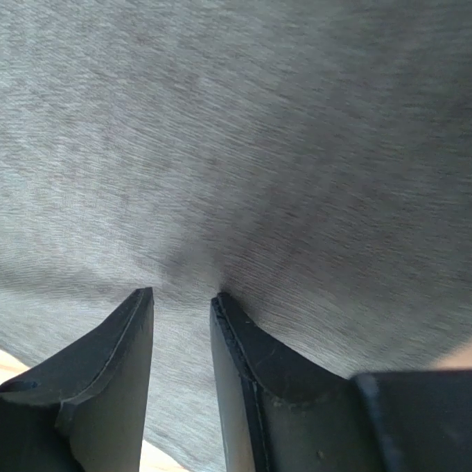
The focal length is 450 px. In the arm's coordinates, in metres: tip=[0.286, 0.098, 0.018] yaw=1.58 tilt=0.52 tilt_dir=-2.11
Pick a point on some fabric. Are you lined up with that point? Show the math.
Fabric: at (347, 160)
Spot straight below the gripper: (191, 289)
Offset right in the picture: about 0.042 m
Offset up in the picture: about 0.058 m
Picture right, in the arm's axes = (cos(yaw), sin(yaw)) = (cos(1.58), sin(1.58)) = (-0.009, 1.000)
Picture up, in the arm's axes = (-sin(yaw), cos(yaw)) = (-1.000, -0.009)
Move = offset right * picture right + offset up * picture up = 0.042 * (-0.009, 1.000) + 0.058 * (-1.000, -0.009) = (-0.058, 0.041) m
Target = tip + move = (0.286, 0.098) + (-0.058, 0.041) = (0.228, 0.139) m
Distance to move = sqrt((-0.058)^2 + 0.041^2) = 0.071 m
Lined up (within 0.02 m)? 0.071 >= 0.02, so no
